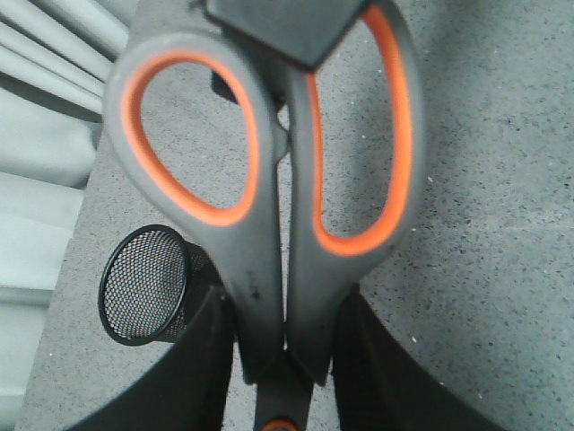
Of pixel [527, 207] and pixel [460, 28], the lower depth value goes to pixel [527, 207].
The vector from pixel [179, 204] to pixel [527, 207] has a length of 285 mm.
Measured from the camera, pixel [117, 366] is 432 mm away.
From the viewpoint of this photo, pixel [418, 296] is 322 mm away.
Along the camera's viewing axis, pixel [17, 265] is 485 mm out.
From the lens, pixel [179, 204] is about 96 mm away.
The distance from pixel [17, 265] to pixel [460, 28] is 504 mm.
